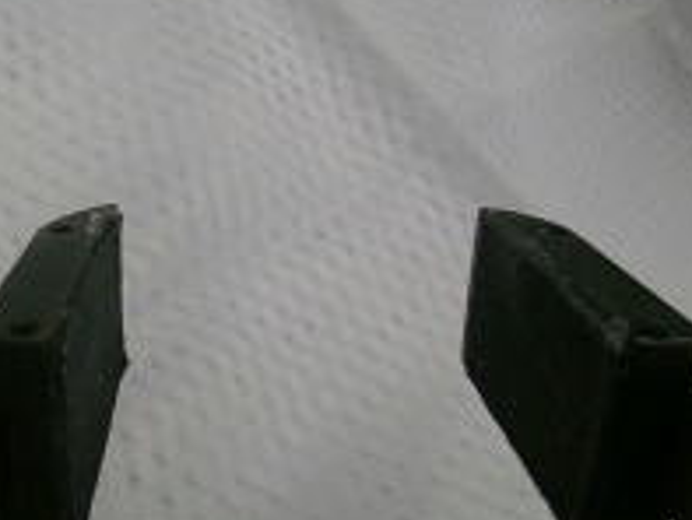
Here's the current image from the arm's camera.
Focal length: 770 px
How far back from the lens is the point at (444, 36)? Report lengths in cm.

Approximately 24.4 centimetres

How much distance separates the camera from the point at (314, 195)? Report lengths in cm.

Approximately 19.6 centimetres

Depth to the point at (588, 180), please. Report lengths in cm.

Approximately 25.0 centimetres

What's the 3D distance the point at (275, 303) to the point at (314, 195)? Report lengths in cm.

Approximately 3.3 centimetres

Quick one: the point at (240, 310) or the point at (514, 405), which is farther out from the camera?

The point at (240, 310)

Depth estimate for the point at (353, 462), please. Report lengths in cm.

Approximately 17.2 centimetres

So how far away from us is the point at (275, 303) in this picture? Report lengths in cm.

Approximately 17.8 centimetres

